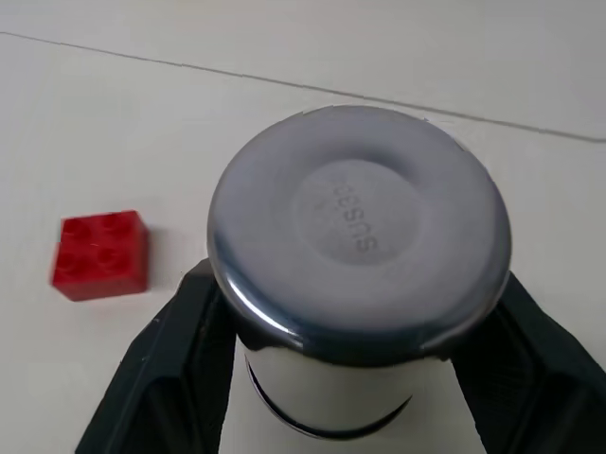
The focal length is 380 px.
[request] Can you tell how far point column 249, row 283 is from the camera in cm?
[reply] 5.8
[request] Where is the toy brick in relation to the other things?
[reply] The brick is on the white surface, to the left of the round metal-ended object.
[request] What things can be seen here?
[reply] There is a round metal-ended object, a red toy brick, black gripper fingers and a white surface with a thin dark line.
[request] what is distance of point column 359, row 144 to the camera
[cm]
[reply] 6.8
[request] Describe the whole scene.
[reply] A shiny metal round end of a cup-like object fills the middle of the view, with black gripper fingers on both sides of it. A red toy brick sits to the left on a white surface. A thin dark line runs across the surface behind them.
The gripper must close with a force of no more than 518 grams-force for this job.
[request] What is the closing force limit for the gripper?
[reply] The closing force limit is 518 grams-force.
